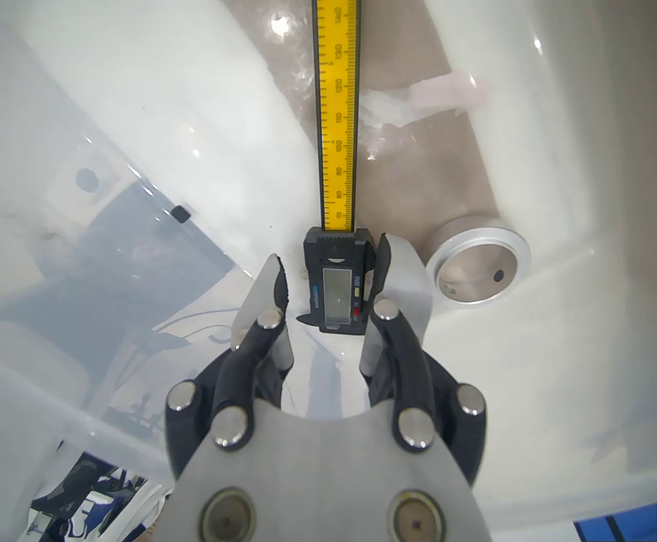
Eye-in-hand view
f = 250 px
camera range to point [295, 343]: 17.9 centimeters.
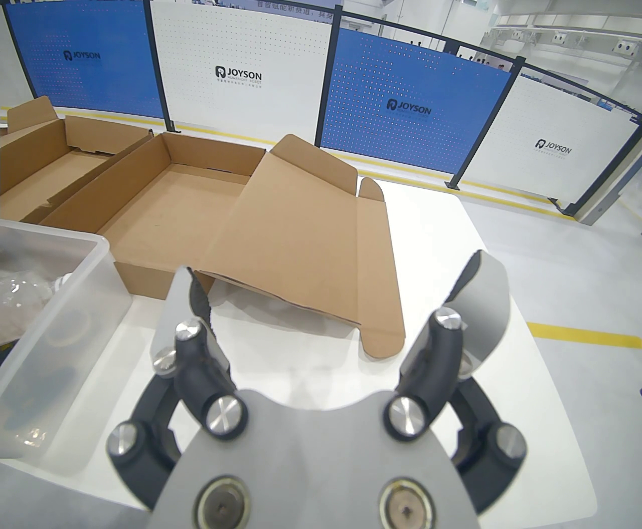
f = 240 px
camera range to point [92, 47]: 187.5 centimeters.
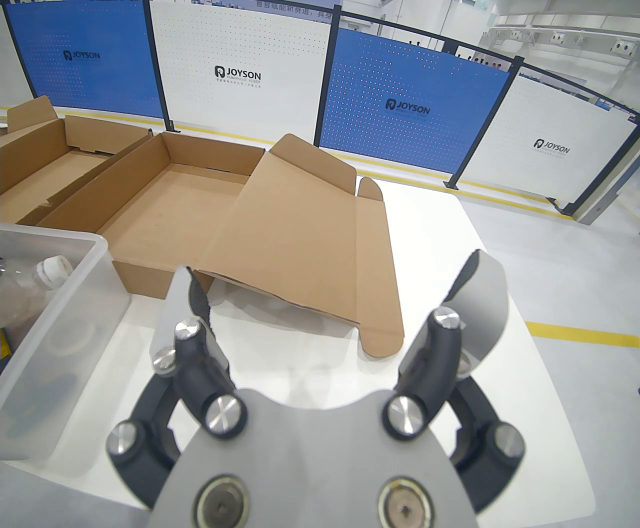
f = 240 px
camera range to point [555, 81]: 181.3 centimeters.
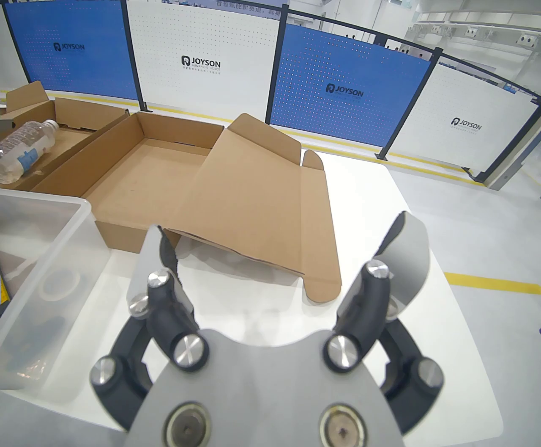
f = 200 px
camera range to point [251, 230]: 30.8 centimeters.
